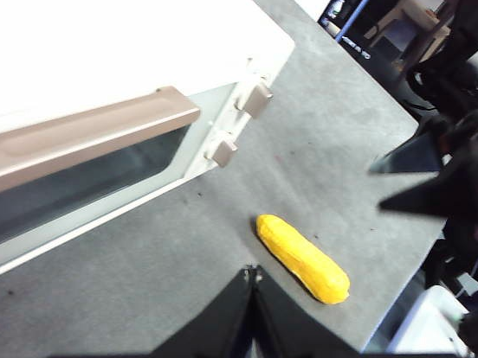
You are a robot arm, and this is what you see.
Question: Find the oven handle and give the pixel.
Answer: x=74, y=138

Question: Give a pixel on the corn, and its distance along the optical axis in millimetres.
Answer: x=302, y=258, 440 millimetres

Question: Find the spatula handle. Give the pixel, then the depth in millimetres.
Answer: I can't tell, because I don't see any spatula handle.

